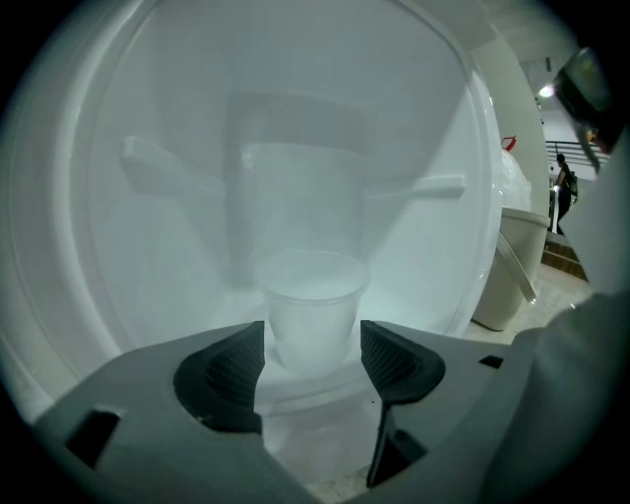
does the spot at <294, 148> sit further than 3 inches away from the lens
Yes.
Next: depth of the spot at <212, 294> minus depth of the spot at <184, 256>. In inches, please. Use a full sentence.
The difference in camera distance, the spot at <212, 294> minus the spot at <184, 256>, is 1.1 inches.
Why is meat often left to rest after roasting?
So it keeps its juices when cut
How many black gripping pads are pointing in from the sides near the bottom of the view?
Two
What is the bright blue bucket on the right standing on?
The bucket is off-white, not blue; it's on the floor
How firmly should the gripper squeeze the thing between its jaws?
Gently, so it doesn't crush
Looking at this photo, what's the depth of the spot at <234, 141>? In inches, please. Use a full sentence.
The spot at <234, 141> appears at a camera distance of 5.7 inches.
